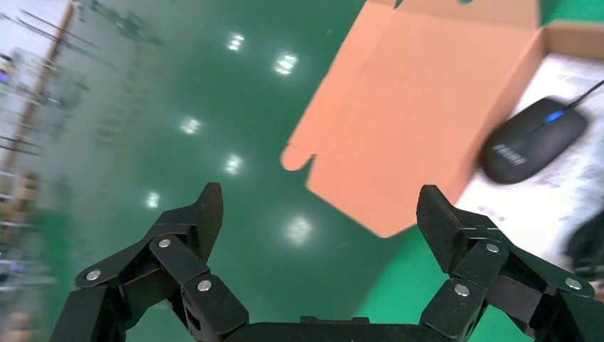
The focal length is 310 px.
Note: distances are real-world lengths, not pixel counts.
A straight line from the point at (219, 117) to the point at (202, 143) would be 9 cm long.
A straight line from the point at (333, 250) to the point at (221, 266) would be 29 cm long.
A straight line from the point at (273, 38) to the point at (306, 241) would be 46 cm long.
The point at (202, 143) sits 81 cm from the camera.
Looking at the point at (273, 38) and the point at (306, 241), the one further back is the point at (273, 38).
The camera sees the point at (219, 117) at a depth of 77 cm.
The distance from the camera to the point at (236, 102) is 74 cm.
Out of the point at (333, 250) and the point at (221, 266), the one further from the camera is the point at (221, 266).
